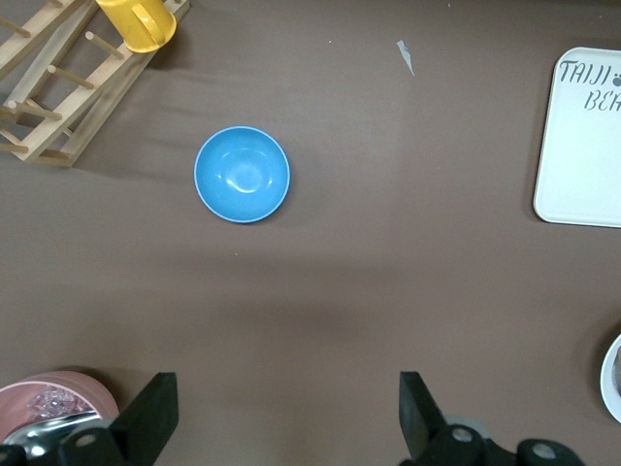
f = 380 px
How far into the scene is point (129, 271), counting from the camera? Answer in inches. 23.6 in
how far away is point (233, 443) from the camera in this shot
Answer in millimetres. 647 mm
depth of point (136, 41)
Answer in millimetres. 488 mm
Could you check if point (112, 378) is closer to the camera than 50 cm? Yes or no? no
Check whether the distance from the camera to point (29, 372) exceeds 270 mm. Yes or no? yes
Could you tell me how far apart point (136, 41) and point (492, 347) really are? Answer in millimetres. 711 mm
